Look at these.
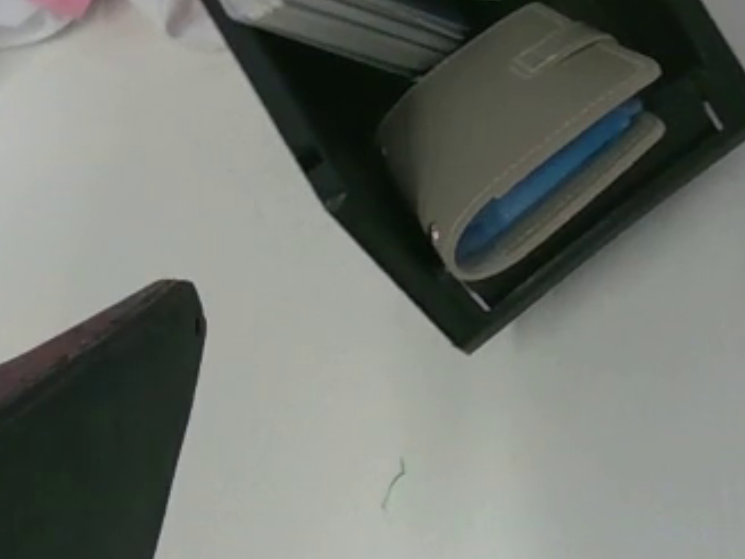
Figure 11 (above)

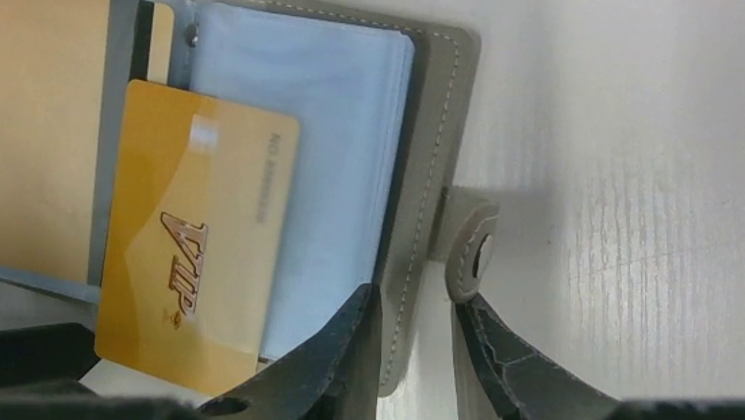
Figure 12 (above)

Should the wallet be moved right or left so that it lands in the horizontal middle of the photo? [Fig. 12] right
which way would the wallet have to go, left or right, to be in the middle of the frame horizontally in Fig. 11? left
